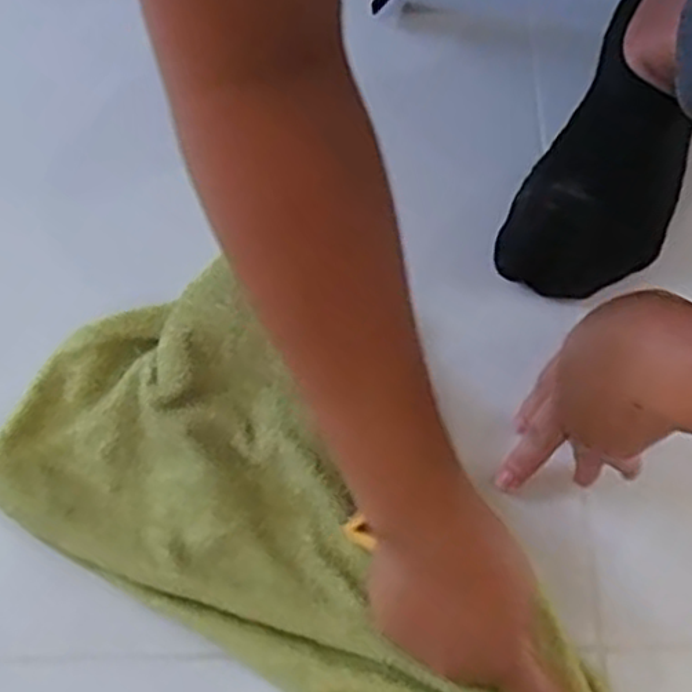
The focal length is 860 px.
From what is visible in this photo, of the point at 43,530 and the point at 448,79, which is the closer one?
the point at 43,530

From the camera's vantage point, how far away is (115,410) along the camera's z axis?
477 mm

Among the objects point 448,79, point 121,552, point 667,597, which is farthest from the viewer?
point 448,79

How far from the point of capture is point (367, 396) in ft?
1.116

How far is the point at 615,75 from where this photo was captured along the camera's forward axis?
20.40 inches

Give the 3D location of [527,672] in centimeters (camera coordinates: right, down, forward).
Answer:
(8.4, 15.2, 41.3)

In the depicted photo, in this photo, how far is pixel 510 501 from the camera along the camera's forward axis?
0.490 m

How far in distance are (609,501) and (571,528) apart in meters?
0.030

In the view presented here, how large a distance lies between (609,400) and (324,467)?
0.160 meters

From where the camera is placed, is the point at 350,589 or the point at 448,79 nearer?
the point at 350,589

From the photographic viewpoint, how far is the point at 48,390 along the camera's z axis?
0.482 m

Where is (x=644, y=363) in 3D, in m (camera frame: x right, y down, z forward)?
(0.120, 0.007, 0.358)

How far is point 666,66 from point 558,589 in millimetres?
286

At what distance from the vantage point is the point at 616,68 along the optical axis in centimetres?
52.0

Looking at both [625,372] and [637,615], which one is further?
[637,615]

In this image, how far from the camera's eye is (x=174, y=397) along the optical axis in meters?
0.467

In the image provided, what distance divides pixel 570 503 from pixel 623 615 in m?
0.065

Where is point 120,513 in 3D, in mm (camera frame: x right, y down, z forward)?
(-123, 91, 464)

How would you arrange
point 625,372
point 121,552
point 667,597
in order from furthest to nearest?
point 667,597, point 121,552, point 625,372

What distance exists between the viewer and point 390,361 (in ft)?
1.143

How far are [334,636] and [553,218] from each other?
10.41 inches

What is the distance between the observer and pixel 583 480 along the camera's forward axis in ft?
1.599

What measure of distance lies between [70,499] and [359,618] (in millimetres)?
166
